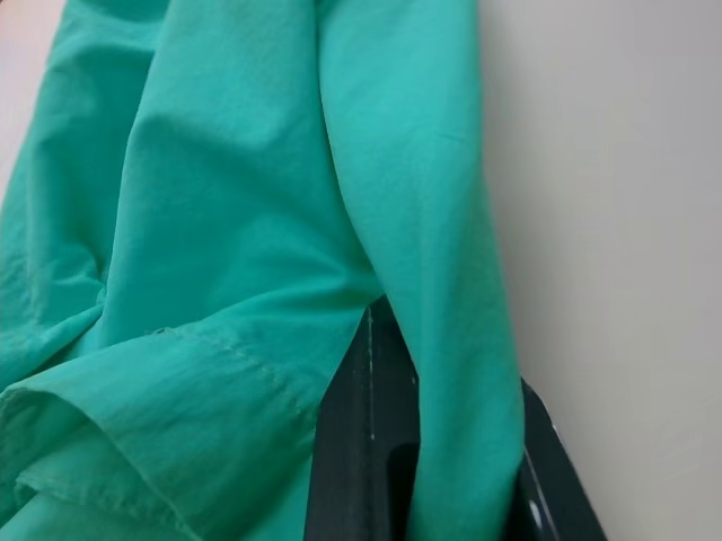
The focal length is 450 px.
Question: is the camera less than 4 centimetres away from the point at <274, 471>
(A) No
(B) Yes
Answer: (A) No

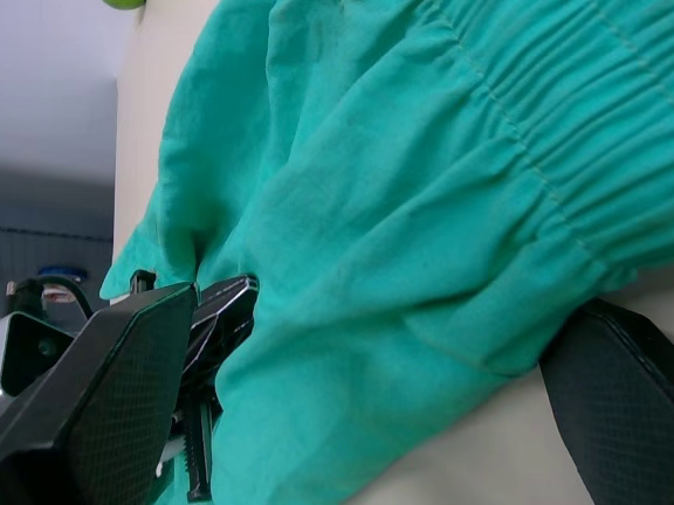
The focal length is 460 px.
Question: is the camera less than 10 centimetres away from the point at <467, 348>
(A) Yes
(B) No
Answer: (A) Yes

